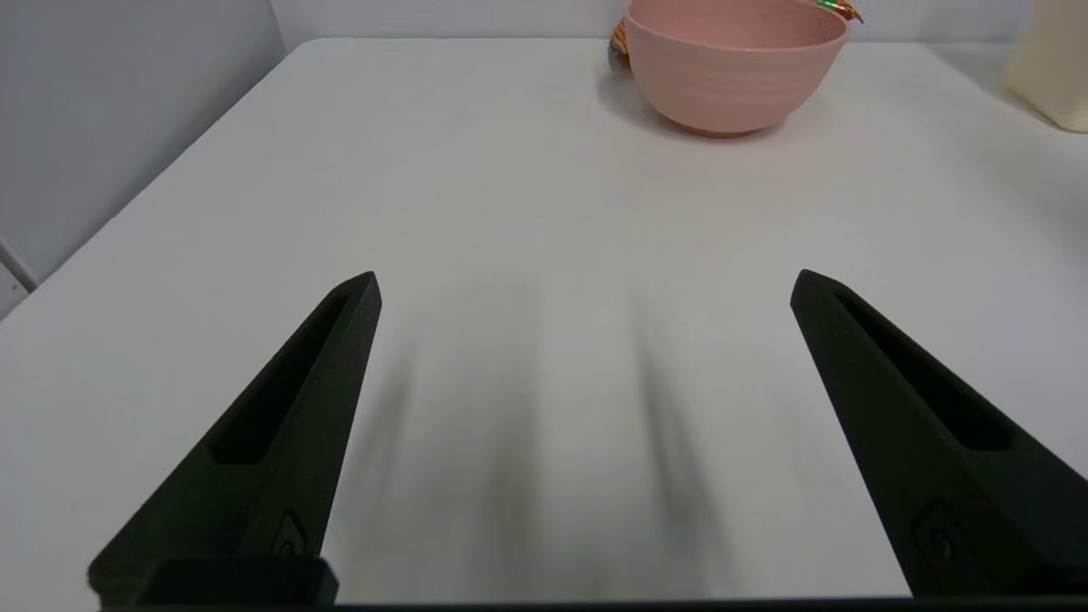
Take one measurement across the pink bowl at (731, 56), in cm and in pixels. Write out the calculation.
Actual span ≈ 12.4 cm
Opposite edges: (632, 68), (830, 68)
Apparent span = 830 − 632 = 198 px
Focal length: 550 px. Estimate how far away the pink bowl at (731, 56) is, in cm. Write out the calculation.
Depth = focal length × actual span / apparent span = 550 × 12.4 / 198 = 34.4 cm
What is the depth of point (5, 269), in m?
0.26
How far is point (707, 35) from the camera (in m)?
0.43
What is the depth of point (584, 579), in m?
0.17
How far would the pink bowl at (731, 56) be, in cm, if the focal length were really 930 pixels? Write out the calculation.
Depth = focal length × actual span / apparent span = 930 × 12.4 / 198 = 58.2 cm
